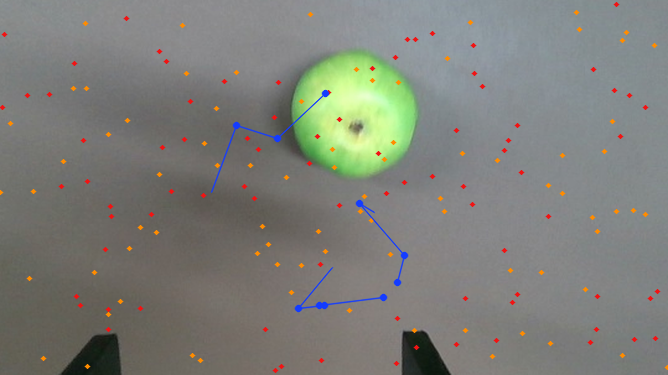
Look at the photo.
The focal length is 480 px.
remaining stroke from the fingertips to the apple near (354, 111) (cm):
11.3
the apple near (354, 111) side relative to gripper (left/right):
right
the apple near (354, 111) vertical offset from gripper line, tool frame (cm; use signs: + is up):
7.8
